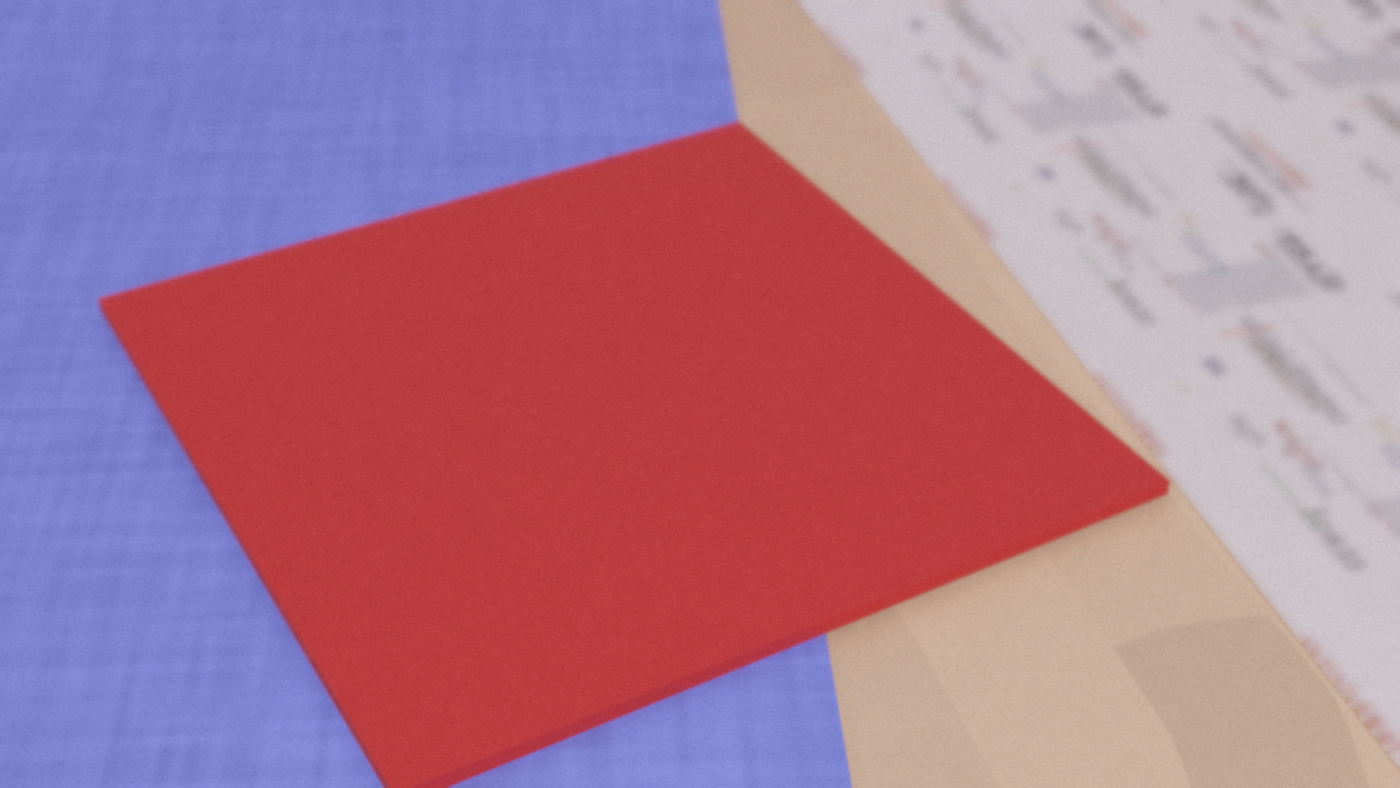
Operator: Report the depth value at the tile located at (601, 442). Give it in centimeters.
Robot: 24.9 cm
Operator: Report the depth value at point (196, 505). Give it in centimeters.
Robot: 24.2 cm
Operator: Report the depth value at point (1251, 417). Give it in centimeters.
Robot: 145.0 cm
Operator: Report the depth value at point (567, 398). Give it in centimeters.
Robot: 25.6 cm
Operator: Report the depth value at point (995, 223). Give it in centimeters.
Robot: 165.8 cm
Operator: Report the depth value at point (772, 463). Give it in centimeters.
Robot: 24.6 cm
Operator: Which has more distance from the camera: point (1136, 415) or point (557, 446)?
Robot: Point (1136, 415)
